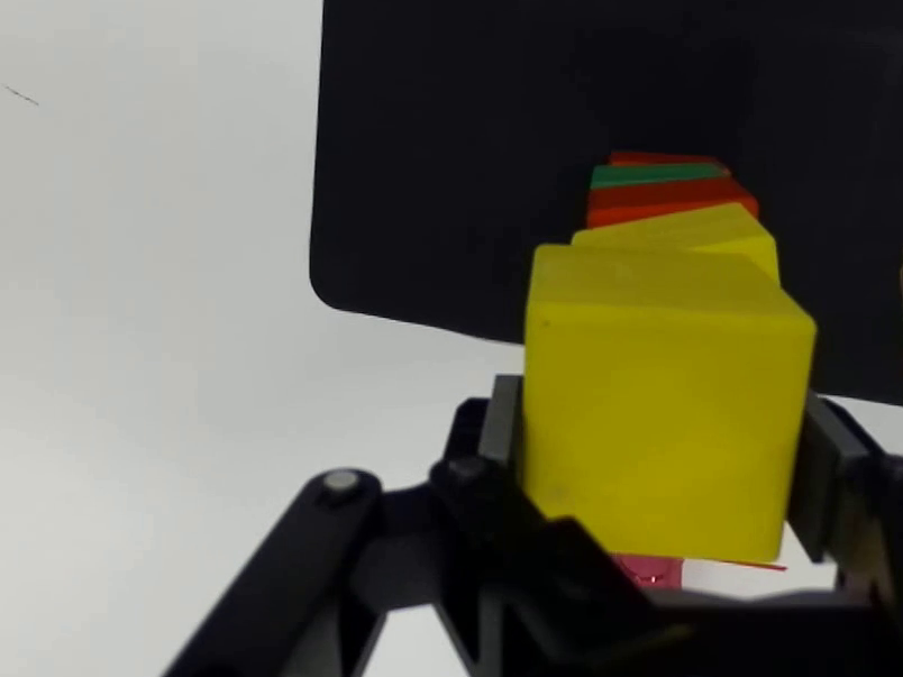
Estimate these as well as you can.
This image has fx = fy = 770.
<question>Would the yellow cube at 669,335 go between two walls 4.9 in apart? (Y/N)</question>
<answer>Y</answer>
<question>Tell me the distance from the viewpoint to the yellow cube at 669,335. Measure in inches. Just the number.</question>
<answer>5.5</answer>
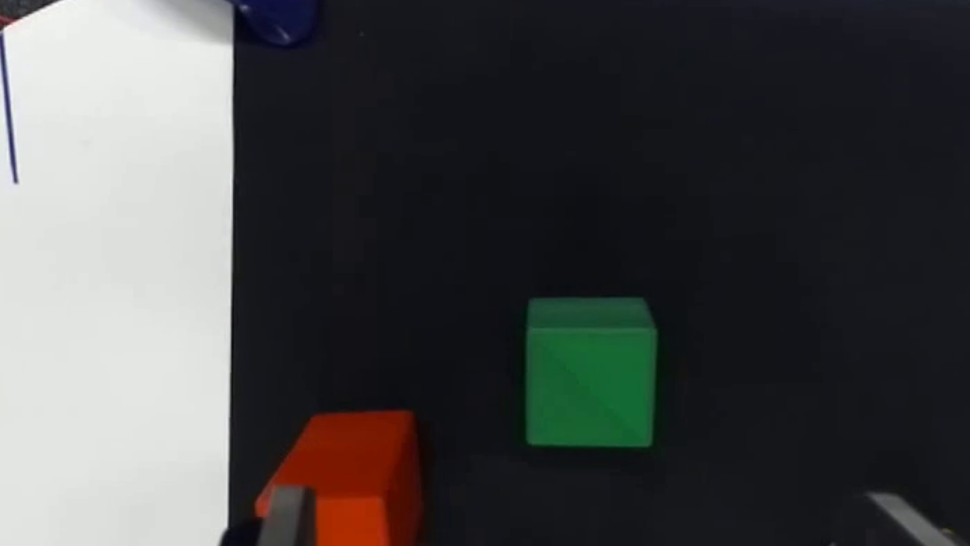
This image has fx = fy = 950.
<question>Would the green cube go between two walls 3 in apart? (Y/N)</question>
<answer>Y</answer>
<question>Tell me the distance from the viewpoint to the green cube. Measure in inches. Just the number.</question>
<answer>14.4</answer>
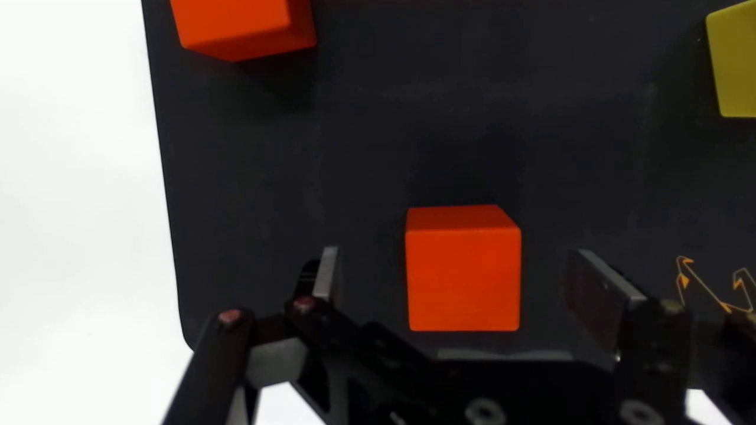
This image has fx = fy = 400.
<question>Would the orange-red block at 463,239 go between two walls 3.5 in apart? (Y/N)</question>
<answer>Y</answer>
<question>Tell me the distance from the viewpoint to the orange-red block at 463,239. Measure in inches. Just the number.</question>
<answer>6.9</answer>
